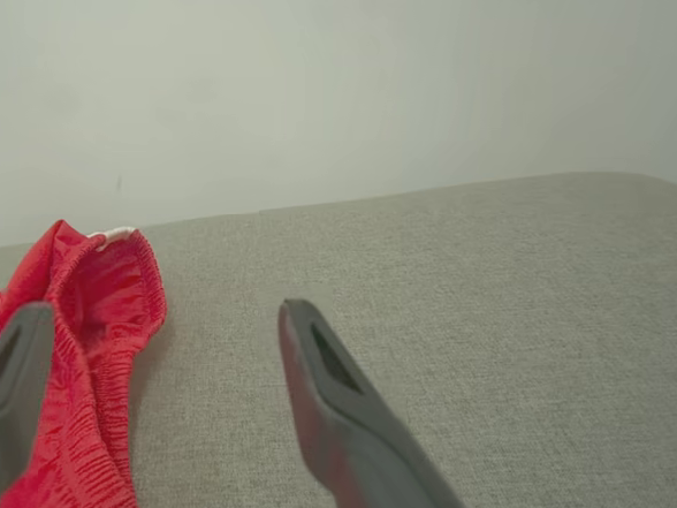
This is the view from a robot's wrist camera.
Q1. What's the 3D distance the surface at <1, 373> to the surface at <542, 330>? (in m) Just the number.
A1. 0.285

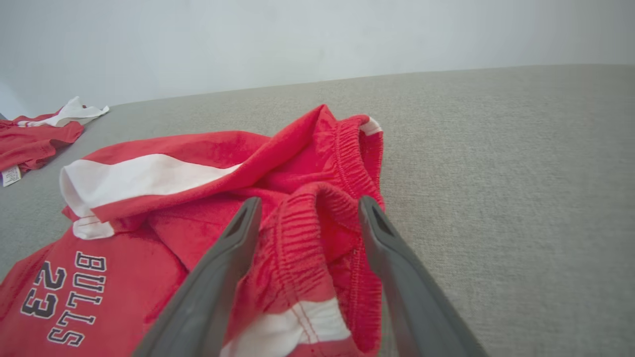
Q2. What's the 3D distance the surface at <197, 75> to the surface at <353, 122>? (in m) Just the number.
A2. 0.590

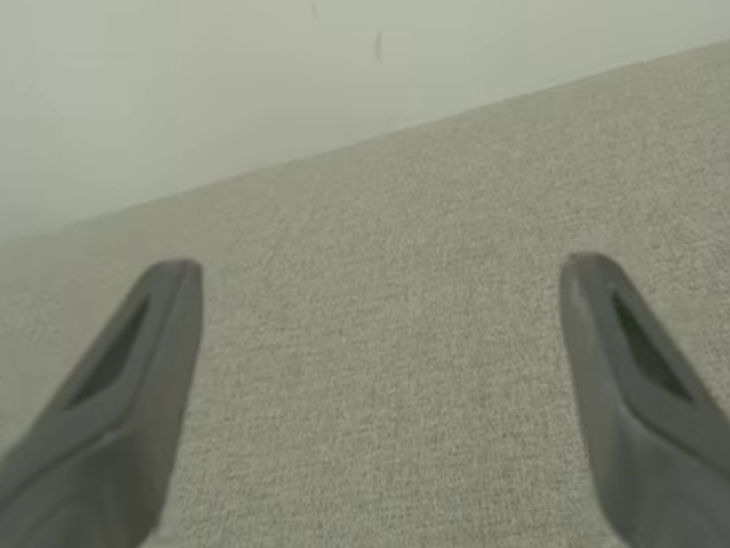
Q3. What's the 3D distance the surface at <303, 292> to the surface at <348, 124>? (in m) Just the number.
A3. 0.316

